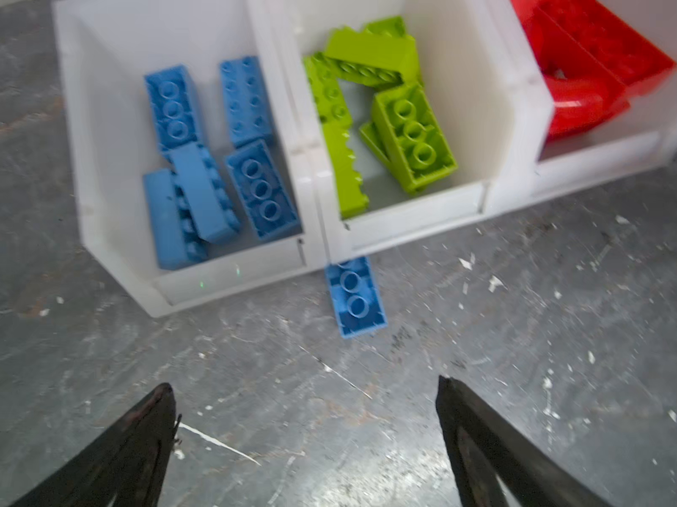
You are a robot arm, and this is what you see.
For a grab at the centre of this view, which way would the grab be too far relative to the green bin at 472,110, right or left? Left
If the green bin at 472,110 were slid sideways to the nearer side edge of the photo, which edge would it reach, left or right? Right
